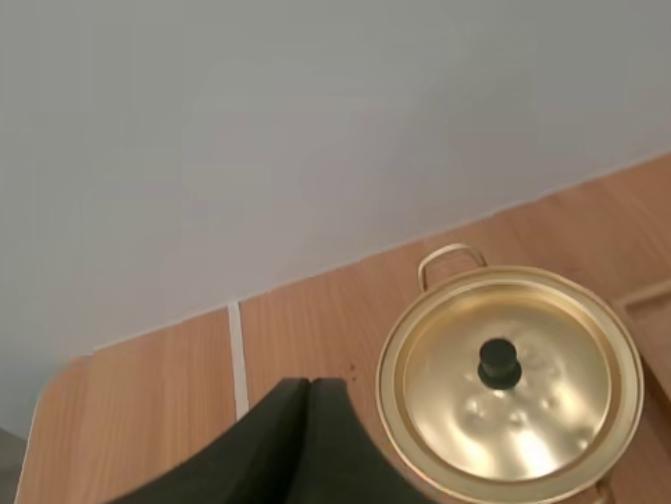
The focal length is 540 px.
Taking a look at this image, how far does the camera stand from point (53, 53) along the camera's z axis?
1.165ft

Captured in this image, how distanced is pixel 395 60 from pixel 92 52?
0.670ft

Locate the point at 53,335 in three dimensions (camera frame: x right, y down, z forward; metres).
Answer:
(-0.280, 0.083, 0.552)

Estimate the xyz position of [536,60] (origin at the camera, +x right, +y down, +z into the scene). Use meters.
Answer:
(0.158, -0.151, 0.417)

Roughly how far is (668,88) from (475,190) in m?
0.188

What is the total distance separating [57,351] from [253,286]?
0.709 ft

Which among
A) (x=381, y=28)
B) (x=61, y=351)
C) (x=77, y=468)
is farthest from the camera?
(x=61, y=351)

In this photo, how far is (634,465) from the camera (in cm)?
35.2

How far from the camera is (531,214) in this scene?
51.7 centimetres

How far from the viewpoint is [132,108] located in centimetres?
39.1

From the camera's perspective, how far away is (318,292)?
0.536 m

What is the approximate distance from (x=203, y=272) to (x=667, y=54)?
0.450 m

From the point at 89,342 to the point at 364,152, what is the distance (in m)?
0.349

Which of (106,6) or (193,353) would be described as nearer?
(106,6)

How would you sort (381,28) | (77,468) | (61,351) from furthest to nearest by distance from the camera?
(61,351) > (77,468) > (381,28)

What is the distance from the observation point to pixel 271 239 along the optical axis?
508mm

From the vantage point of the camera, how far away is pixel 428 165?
0.475m

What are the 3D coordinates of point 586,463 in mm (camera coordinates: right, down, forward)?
(144, 121, 296)

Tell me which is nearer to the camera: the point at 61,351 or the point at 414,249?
the point at 414,249

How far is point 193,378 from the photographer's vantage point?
0.516 m

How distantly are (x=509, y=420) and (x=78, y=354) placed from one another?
455 millimetres

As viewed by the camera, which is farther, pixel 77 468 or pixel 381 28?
pixel 77 468

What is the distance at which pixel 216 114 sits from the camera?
40.5cm
